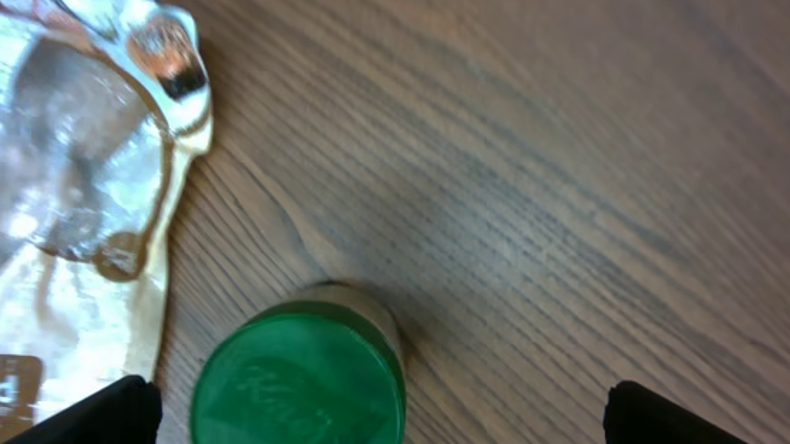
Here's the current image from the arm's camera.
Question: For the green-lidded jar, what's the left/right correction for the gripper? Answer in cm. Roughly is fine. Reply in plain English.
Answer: The side offset from the fingertips to the green-lidded jar works out to 3 cm to the left.

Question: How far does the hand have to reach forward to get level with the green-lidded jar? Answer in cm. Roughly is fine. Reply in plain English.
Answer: For the fingertips to be even with the green-lidded jar, the arm must advance 3 cm.

